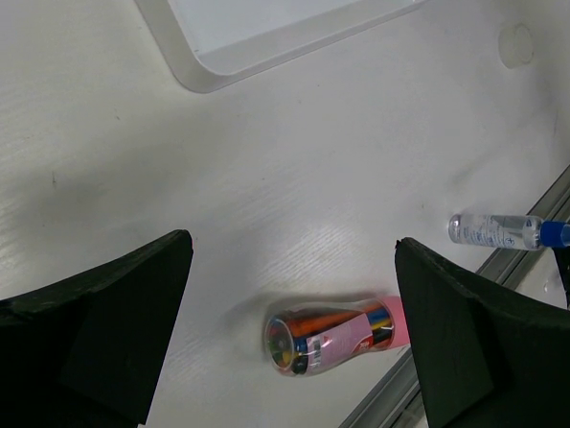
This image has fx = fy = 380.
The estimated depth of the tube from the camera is 257 mm.
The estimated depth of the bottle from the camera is 338 mm.
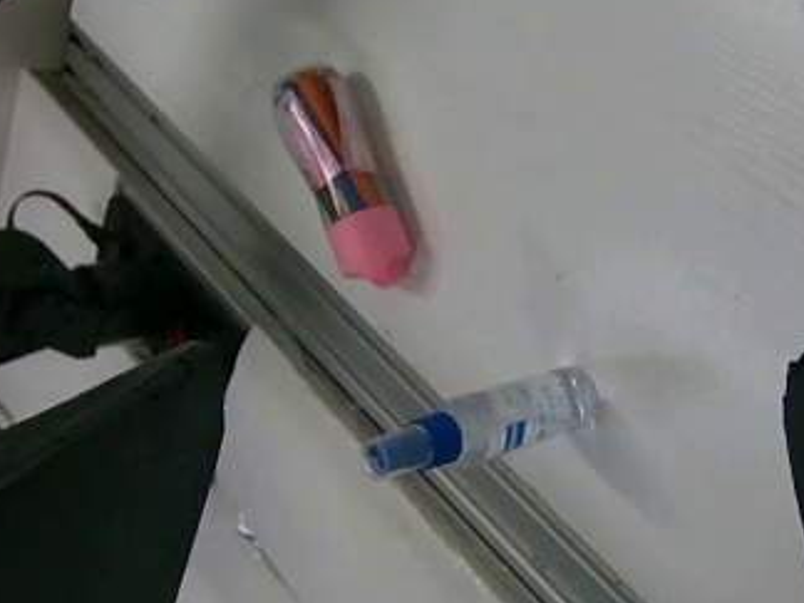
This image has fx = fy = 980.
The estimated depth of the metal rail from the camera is 520 mm.
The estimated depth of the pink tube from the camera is 546 mm.
